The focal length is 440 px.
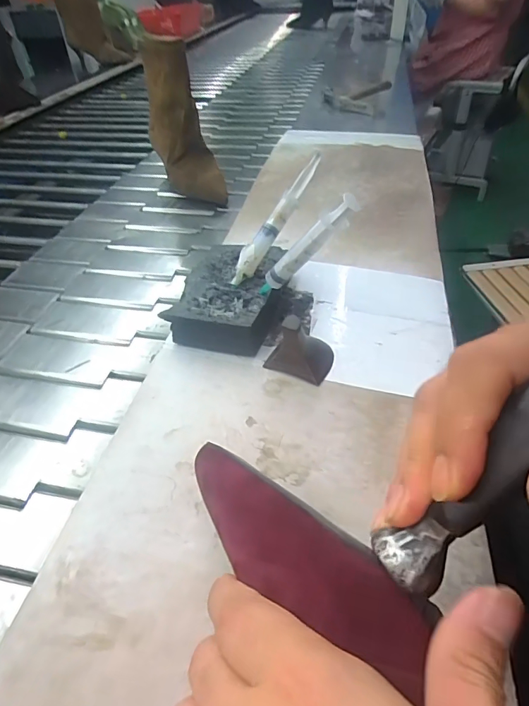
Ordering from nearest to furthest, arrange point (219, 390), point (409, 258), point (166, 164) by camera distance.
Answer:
point (219, 390), point (409, 258), point (166, 164)

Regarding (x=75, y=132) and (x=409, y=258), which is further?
(x=75, y=132)

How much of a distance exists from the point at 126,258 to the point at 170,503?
17.11 inches

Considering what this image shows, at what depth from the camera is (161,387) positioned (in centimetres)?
35.4

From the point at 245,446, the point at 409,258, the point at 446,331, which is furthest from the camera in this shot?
the point at 409,258

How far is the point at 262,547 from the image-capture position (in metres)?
0.179

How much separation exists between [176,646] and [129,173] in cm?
87.7

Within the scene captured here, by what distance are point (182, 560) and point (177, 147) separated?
675 mm

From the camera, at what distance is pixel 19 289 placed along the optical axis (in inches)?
22.38

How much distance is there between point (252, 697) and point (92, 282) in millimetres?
542

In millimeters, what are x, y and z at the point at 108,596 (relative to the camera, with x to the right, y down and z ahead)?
(-84, 132, 239)

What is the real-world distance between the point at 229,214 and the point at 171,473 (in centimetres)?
51.4

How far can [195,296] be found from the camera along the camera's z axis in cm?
38.8

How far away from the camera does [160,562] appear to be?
0.828 feet

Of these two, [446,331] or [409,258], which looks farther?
[409,258]

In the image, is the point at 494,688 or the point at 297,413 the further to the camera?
the point at 297,413

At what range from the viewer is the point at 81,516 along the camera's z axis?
0.911 ft

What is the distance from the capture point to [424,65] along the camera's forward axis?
6.685 ft

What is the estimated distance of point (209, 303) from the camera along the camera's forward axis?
0.384 m

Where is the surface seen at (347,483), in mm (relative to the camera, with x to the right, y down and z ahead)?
(54, 85, 286)

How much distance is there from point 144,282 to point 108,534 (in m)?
0.371

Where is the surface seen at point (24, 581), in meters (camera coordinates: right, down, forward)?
(-0.164, 0.156, 0.301)

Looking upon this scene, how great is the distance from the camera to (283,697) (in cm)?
11.7
